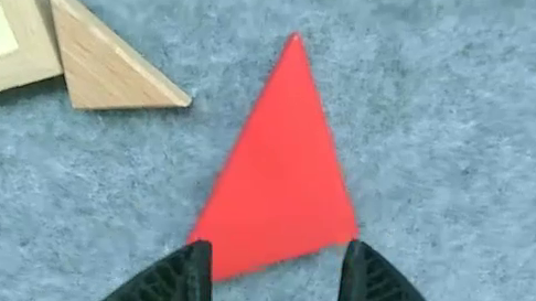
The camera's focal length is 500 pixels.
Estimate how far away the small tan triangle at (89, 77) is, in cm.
15.0
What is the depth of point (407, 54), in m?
0.145
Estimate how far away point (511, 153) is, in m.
0.155
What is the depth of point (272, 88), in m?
0.147
